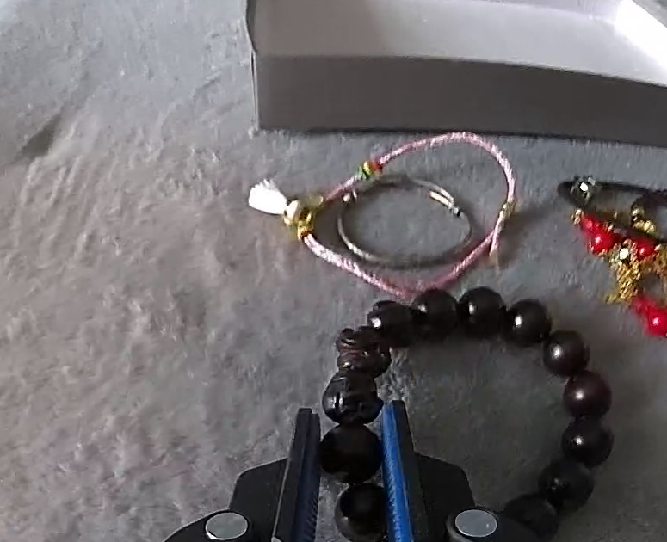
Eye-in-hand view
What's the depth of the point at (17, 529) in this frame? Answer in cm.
Around 10.4cm.
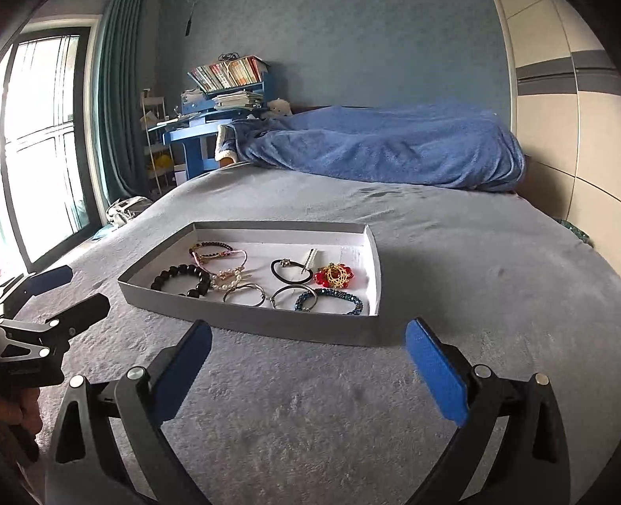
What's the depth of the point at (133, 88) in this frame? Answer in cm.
Around 126.1cm.
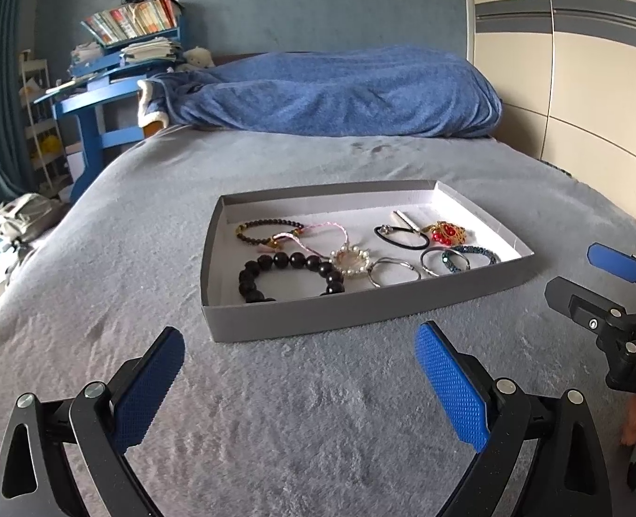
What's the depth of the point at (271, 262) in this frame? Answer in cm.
Around 25.4cm.
